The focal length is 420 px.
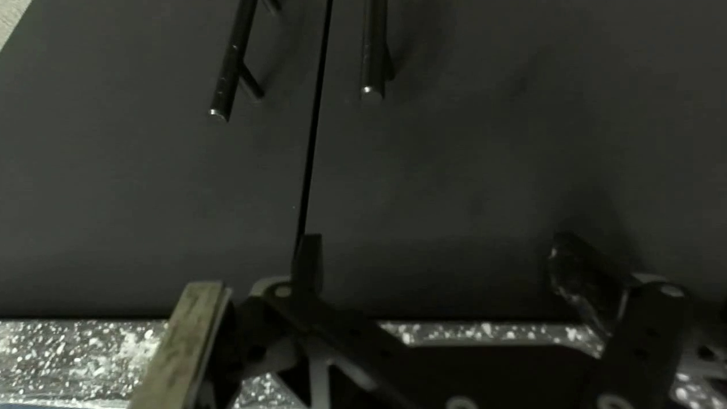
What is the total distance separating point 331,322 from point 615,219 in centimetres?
14.5

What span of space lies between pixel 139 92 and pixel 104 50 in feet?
0.266

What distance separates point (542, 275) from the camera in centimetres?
17.5

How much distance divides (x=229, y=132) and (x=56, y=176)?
130mm

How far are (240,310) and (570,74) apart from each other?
203 millimetres

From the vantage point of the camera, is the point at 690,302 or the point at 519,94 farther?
the point at 519,94

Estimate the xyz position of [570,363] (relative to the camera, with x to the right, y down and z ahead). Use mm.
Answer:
(45, 34, 91)

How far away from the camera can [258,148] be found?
0.830 feet

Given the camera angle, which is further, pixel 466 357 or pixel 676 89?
pixel 676 89

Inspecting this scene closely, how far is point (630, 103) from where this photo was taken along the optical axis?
0.672 ft

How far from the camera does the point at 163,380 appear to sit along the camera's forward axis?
8.4cm

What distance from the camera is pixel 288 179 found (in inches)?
9.29

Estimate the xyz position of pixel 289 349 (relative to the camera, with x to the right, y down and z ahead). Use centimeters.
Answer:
(-2.0, 3.9, 11.5)

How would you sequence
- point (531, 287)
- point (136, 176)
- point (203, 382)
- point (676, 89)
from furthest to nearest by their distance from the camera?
1. point (136, 176)
2. point (676, 89)
3. point (531, 287)
4. point (203, 382)

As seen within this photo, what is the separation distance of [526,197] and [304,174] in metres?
0.116

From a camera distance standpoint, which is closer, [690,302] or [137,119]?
[690,302]

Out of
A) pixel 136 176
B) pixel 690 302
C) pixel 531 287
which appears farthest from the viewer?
pixel 136 176

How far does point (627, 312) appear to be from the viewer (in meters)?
0.100

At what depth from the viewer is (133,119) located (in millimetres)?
297

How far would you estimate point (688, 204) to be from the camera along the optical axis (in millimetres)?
176

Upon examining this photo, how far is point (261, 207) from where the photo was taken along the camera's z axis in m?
0.231

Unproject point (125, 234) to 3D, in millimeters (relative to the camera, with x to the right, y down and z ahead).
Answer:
(-139, 17, 246)

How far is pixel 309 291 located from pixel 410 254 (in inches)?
3.39
